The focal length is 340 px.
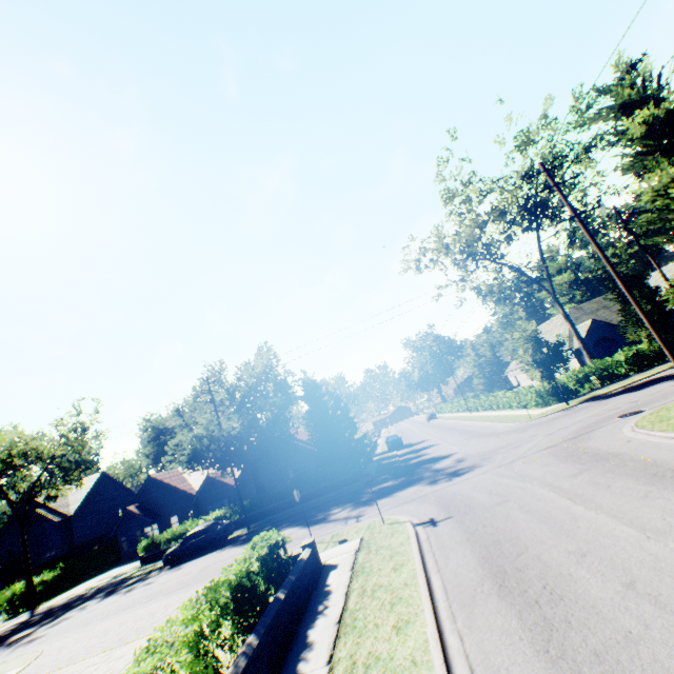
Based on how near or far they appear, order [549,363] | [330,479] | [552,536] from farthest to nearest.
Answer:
[330,479] > [549,363] > [552,536]

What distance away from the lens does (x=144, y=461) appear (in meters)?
73.6

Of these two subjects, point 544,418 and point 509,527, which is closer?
point 509,527

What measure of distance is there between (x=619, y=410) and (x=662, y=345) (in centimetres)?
522

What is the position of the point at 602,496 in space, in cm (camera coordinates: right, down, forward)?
(689, 413, 873)

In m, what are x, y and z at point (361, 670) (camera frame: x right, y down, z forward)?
(0.43, 5.75, 5.81)

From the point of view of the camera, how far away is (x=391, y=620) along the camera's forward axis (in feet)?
22.5

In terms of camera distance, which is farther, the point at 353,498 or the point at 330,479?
the point at 330,479

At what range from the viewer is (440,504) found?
43.3ft

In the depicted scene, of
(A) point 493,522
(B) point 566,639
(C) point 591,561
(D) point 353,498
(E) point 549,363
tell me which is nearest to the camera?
(B) point 566,639

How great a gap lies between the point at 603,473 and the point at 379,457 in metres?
29.4

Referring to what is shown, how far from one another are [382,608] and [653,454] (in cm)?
919

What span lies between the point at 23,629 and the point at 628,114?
4232 centimetres

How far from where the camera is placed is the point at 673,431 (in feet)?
35.9

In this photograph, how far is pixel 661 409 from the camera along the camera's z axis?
13812 mm

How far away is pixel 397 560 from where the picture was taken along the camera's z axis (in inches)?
376

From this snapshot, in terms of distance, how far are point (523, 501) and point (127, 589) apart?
24452 mm

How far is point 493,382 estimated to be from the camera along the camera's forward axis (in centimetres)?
7819

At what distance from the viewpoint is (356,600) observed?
823cm

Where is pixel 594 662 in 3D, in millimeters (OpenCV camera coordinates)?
(3370, 4265, 4410)

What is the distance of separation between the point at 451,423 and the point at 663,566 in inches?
1627

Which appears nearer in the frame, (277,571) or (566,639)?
(566,639)

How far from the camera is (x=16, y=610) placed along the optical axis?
94.8ft
